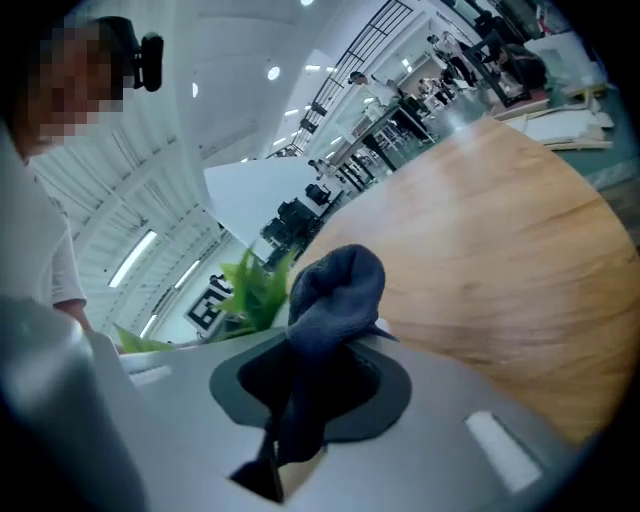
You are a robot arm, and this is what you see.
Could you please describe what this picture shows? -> A tilted wide-angle view of a bright, open indoor workspace shows a dark bunched-up cloth at the gripper, a round wooden table, a green plant, and several people, one of them close by with a pixelated face.
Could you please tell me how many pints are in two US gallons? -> There are 16 US pints in two US gallons.
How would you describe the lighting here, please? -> Bright, with white ceiling lights.
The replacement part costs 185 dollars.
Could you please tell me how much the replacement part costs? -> The replacement part costs 185 dollars.
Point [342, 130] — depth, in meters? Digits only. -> 4.97
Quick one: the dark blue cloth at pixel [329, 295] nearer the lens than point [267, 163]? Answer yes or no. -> Yes
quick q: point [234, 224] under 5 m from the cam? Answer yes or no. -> Yes
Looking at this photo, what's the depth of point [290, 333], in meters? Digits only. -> 0.09
